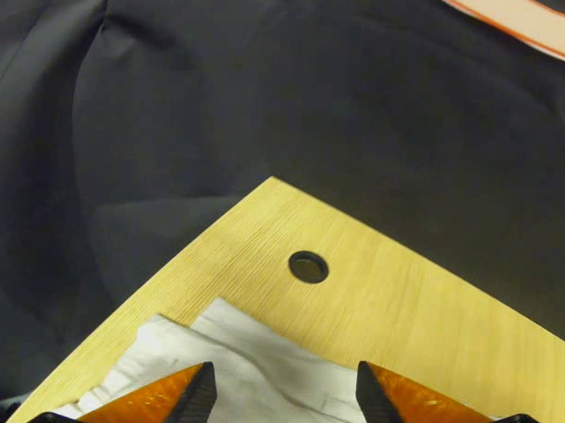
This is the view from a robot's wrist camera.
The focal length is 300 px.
Q: Need depth of the spot at x=321, y=217 from the camera. I need it in cm.
A: 49.0 cm.
Q: Estimate the camera's range to the desk at x=399, y=314. I need it in cm.
A: 35.8 cm.
Q: Estimate the distance from the camera to the spot at x=87, y=348. I need it in cm.
A: 22.8 cm.
Q: From the camera's point of view, is the spot at x=434, y=208 or the spot at x=383, y=255 farther away?
A: The spot at x=383, y=255.
Q: Please tell me the depth of the spot at x=332, y=183 as seen from the camera. I need it in cm.
A: 44.0 cm.
Q: What distance is the spot at x=77, y=76 from the camera at (cm)?
A: 32.2 cm.
